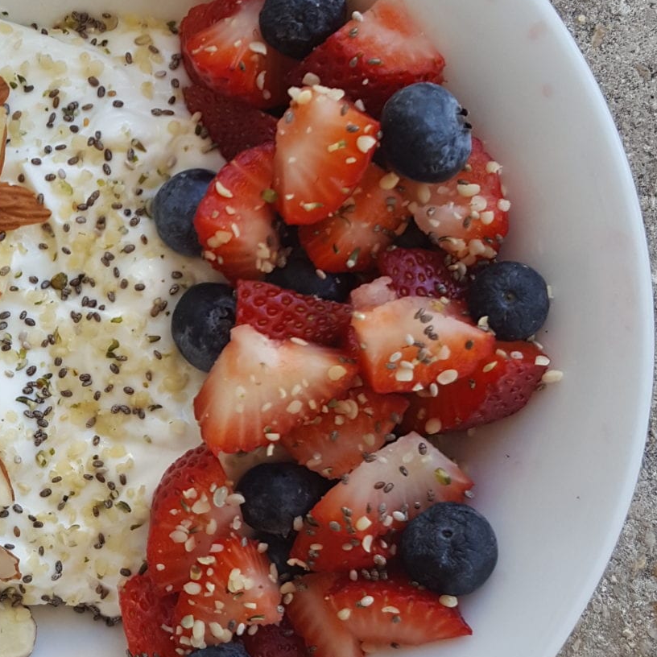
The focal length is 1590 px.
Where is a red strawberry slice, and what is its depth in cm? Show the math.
Pixel: (267, 389)
Edge pixels: (199, 422), (345, 354)
Size in the image = √((345 − 199)² + (422 − 354)²) = 161 px
Actual size ≈ 2.6 cm
Depth = focal length × actual size ÷ size in the image = 1590 × 2.6 ÷ 161 = 25.7 cm
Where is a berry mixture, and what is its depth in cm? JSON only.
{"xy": [324, 350], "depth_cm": 25.5}
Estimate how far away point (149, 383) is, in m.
0.274
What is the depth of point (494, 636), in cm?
24.8
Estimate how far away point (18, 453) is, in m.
0.274
